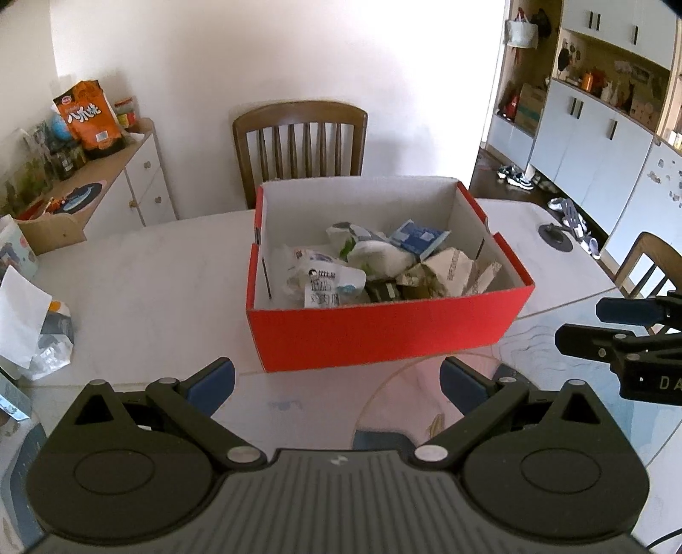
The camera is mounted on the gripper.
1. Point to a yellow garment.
Not in the image.
2. Can you see a wooden chair? (yes/no)
Yes.
3. red cardboard box visible? (yes/no)
Yes.
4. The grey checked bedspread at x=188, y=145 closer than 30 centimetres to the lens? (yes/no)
Can't see any grey checked bedspread.
